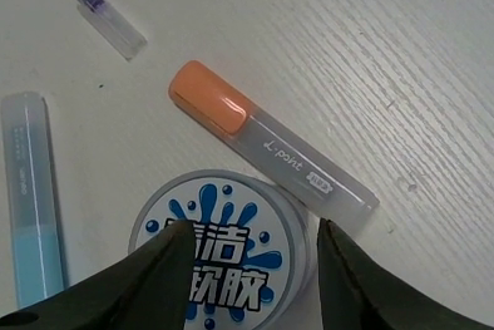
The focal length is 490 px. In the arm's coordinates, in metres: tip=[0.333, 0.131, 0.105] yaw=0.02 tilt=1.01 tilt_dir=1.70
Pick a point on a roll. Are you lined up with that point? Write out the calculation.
Roll: at (226, 215)
Spot straight below the gripper: (269, 232)
Error right in the image ≈ -0.016 m
Error up in the image ≈ 0.006 m
Image right, in the arm's axes = (cos(yaw), sin(yaw)) = (cos(0.02), sin(0.02)) = (1.000, 0.020)
Image up, in the arm's axes = (-sin(yaw), cos(yaw)) = (-0.020, 1.000)
Move = error right * image right + error up * image up = -0.016 * (1.000, 0.020) + 0.006 * (-0.020, 1.000) = (-0.016, 0.006) m
Target = tip + move = (0.333, 0.131) + (-0.016, 0.006) = (0.317, 0.137) m
Distance to move = sqrt((-0.016)^2 + 0.006^2) = 0.017 m
Lined up (within 0.02 m)? 0.017 < 0.02, so yes
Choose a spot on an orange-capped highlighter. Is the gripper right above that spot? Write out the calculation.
Orange-capped highlighter: at (270, 152)
Spot straight below the gripper: (269, 232)
Error right in the image ≈ -0.011 m
Error up in the image ≈ 0.038 m
Image right, in the arm's axes = (cos(yaw), sin(yaw)) = (cos(0.02), sin(0.02)) = (1.000, 0.020)
Image up, in the arm's axes = (-sin(yaw), cos(yaw)) = (-0.020, 1.000)
Move = error right * image right + error up * image up = -0.011 * (1.000, 0.020) + 0.038 * (-0.020, 1.000) = (-0.012, 0.038) m
Target = tip + move = (0.333, 0.131) + (-0.012, 0.038) = (0.321, 0.169) m
Distance to move = sqrt((-0.012)^2 + 0.038^2) = 0.040 m
Lined up (within 0.02 m)? 0.040 >= 0.02, so no
